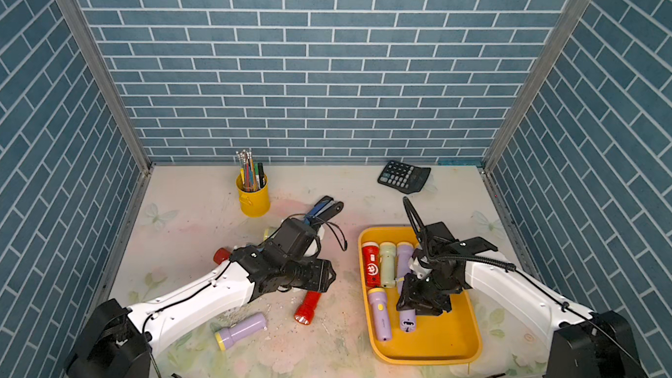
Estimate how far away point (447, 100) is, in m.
1.093
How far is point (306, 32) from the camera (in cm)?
92.6
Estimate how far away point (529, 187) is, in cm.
106.9
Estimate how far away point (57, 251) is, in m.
0.834
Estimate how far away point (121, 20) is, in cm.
91.1
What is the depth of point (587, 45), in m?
0.867
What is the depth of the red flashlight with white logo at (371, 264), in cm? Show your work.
Opposite edges: (371, 242), (371, 287)
Real size ≈ 12.3 cm
Size in the image = 287 - 242 = 45 px
Focal length ≈ 360 px
Distance from the camera = focal length × real size / size in the image = 360 × 12.3 / 45 = 98.4 cm
